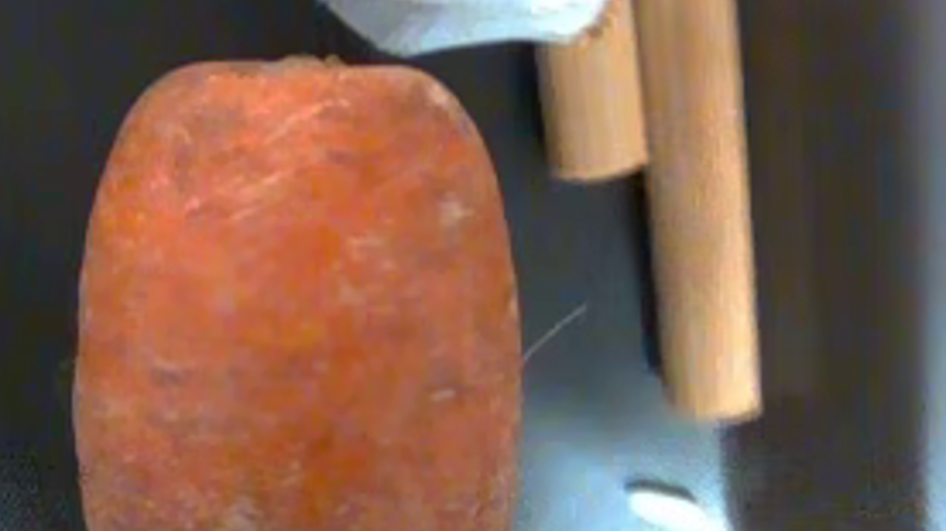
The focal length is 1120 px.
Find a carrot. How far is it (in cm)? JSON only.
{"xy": [299, 286], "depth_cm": 6.2}
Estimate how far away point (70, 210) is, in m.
0.092
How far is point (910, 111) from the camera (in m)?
0.091
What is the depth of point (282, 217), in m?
0.063
